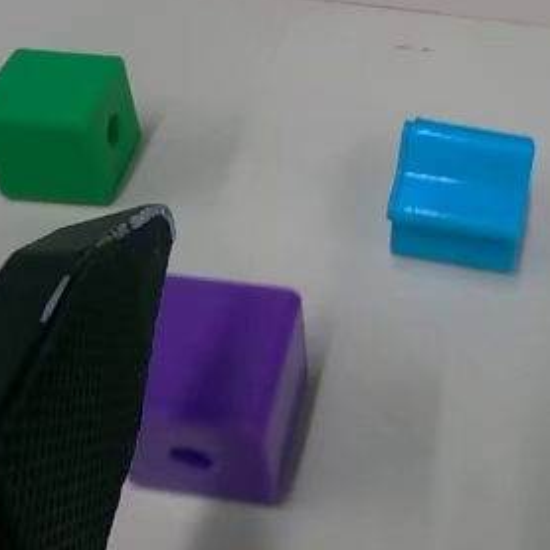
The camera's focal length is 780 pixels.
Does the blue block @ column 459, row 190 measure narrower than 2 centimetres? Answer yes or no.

No

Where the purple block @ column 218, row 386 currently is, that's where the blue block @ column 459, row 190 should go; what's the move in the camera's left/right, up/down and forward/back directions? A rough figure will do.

5 centimetres to the left, then 3 centimetres down, then 5 centimetres back

